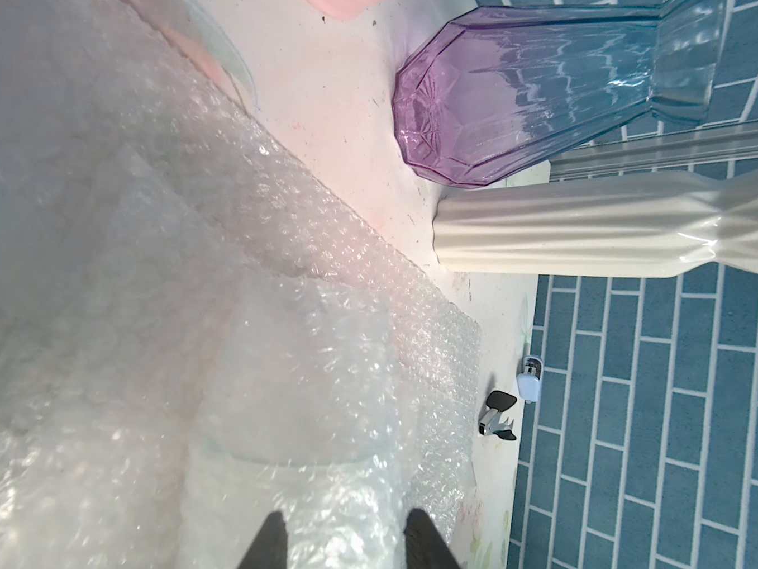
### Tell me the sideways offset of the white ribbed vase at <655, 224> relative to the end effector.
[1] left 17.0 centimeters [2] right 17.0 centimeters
2

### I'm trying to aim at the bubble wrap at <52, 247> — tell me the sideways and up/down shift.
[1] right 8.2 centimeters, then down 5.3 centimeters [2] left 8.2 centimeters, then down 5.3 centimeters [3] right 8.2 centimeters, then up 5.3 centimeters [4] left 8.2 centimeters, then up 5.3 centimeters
4

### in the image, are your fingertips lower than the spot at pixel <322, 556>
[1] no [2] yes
1

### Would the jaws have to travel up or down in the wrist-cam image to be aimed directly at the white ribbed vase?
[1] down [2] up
2

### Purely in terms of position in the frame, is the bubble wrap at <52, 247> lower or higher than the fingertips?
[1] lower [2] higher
2

